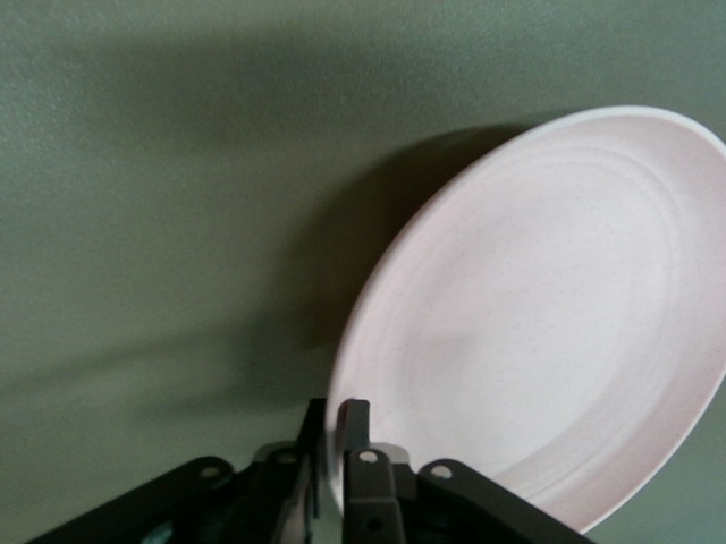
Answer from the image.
Q1. depth check: point [538, 290] vs point [25, 442], which is farther
A1. point [538, 290]

Q2. At what distance from the camera does point [281, 288] appear, in cm? Roughly is fine. Number only.
A2. 15

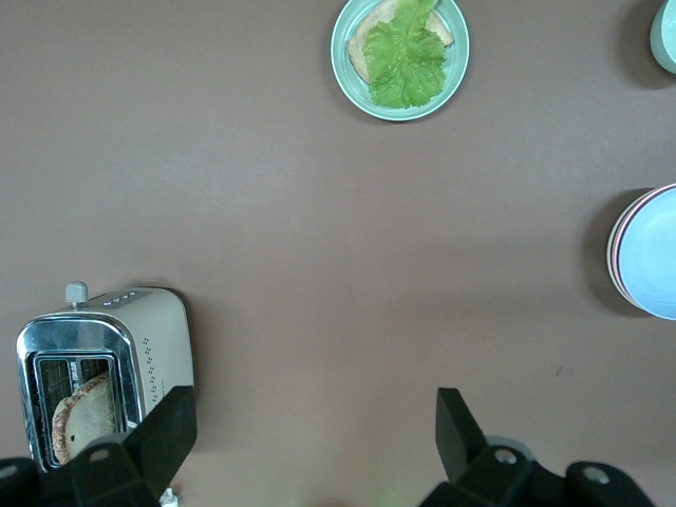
Q3. At what distance from the camera does point [423, 482] appear, in cm? Roughly is fine. Number only.
A3. 69

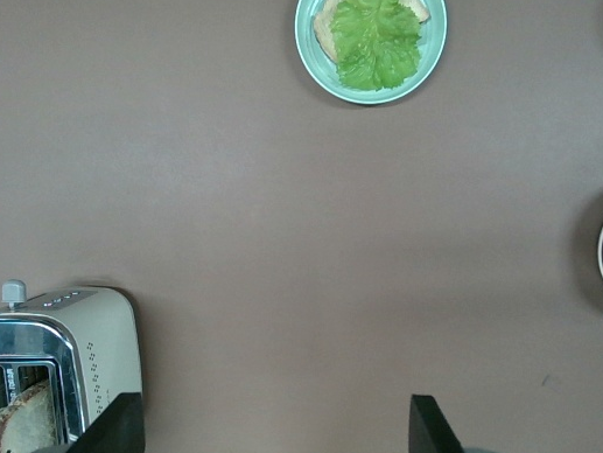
Q4. At what distance from the camera does point [383, 29] appear, in cm? Roughly is fine. Number only.
A4. 59

